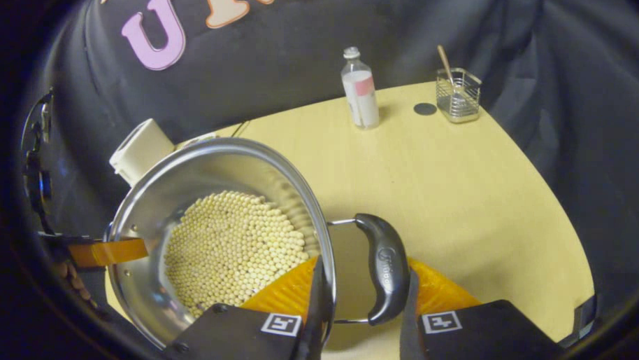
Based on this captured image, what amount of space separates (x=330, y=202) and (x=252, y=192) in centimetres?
16.4

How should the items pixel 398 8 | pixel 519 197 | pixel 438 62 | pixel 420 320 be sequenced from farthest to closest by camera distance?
pixel 438 62, pixel 398 8, pixel 519 197, pixel 420 320

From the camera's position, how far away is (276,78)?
1.808ft

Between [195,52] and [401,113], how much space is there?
59.4 centimetres

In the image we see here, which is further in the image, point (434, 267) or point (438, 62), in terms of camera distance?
point (438, 62)

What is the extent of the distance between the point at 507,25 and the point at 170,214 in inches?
34.88

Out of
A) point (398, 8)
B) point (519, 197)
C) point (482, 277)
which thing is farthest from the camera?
point (398, 8)

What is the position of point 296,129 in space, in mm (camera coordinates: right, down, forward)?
(-62, -145, 556)

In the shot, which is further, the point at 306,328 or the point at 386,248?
the point at 386,248

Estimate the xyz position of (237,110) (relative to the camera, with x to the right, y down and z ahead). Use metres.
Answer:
(-0.267, -0.238, 0.642)

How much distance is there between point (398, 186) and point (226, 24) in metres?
0.584

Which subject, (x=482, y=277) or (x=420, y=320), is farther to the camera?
(x=482, y=277)

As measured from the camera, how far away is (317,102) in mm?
619

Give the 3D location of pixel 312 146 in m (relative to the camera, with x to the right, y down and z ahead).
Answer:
(-0.016, -0.082, 0.487)

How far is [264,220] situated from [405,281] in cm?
16.6

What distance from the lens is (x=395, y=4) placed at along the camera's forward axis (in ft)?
1.126

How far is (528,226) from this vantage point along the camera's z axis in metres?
0.212

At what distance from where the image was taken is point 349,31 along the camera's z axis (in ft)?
1.390

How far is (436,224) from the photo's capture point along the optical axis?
0.282 metres

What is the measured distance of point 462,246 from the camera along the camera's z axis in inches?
9.62

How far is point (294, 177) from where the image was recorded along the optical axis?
0.157m

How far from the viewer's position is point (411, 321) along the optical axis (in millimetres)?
67

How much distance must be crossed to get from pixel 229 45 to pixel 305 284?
2.014ft
